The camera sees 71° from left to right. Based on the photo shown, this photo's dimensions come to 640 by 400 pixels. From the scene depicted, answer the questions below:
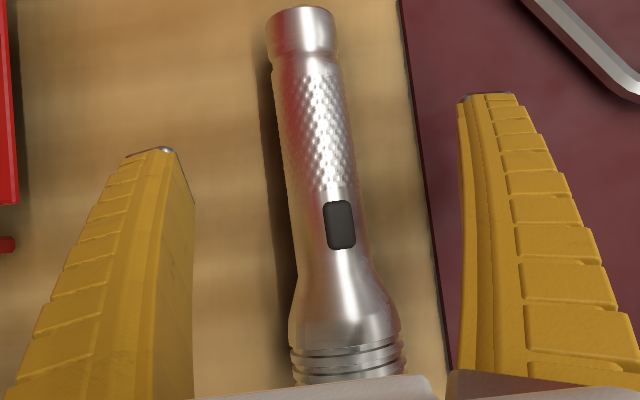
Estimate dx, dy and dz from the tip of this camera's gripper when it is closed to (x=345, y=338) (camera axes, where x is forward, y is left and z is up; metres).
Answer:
(-0.013, -0.010, -0.063)

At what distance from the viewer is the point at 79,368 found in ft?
0.247

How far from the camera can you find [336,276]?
0.536 ft

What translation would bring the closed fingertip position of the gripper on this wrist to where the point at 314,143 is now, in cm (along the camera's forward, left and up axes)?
(0.2, 0.1, 0.6)

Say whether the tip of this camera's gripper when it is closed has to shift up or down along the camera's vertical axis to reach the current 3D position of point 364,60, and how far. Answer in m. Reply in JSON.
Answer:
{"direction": "up", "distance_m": 0.047}

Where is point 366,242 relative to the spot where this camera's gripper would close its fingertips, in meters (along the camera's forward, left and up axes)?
(0.005, -0.019, -0.032)

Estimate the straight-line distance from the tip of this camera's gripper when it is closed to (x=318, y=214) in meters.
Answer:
0.021

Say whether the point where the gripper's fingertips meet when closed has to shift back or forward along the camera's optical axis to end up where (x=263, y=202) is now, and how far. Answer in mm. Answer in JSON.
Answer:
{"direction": "forward", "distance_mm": 36}

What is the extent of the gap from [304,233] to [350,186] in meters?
0.025

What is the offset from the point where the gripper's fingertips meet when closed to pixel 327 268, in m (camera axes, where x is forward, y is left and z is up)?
(-0.003, -0.004, -0.041)

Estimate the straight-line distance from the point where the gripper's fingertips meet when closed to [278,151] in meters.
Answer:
0.041

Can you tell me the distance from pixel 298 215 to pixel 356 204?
2.2 cm

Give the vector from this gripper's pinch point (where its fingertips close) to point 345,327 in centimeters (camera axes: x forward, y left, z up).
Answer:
(-1.2, -1.0, -6.0)

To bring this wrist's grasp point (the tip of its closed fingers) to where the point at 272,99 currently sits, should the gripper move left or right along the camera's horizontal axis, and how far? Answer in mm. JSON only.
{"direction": "left", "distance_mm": 21}

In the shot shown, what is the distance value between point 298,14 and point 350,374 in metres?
0.135

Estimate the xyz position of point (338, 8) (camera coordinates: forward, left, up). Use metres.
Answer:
(0.204, -0.008, 0.087)

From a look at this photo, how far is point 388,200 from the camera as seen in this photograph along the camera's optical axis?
0.650 ft

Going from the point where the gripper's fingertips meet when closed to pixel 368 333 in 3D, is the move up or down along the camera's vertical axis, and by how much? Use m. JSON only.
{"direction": "down", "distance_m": 0.062}

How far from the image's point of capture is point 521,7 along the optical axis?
0.192m

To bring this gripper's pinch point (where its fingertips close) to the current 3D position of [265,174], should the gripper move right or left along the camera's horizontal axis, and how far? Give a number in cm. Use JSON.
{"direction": "left", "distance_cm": 2.4}
